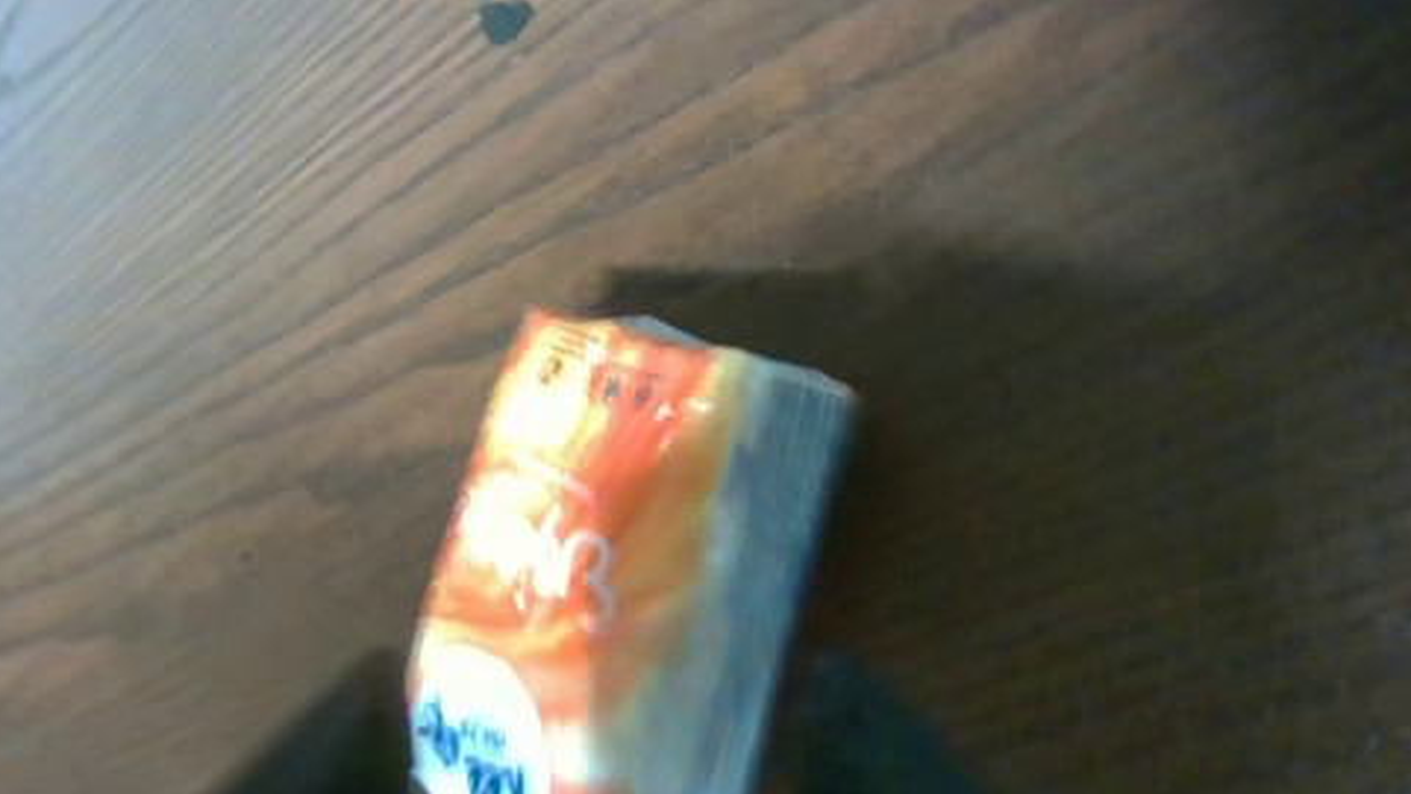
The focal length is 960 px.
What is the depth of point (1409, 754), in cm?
9.9
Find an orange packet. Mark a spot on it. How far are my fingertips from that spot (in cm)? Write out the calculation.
Where the fingertips would meet: at (585, 700), depth ≈ 9.5 cm
Orange packet: at (609, 607), depth ≈ 9.9 cm
Ahead = object depth - fingertip depth = 9.9 - 9.5 = 0.4 cm
Right of the fingertips ≈ 0.2 cm
Down from the fingertips ≈ -0.8 cm
Distance = sqrt(ahead^2 + right^2 + down^2) = sqrt(0.4^2 + 0.2^2 + (-0.8)^2) = 0.9 cm
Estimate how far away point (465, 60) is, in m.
0.210
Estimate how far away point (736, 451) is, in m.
0.100
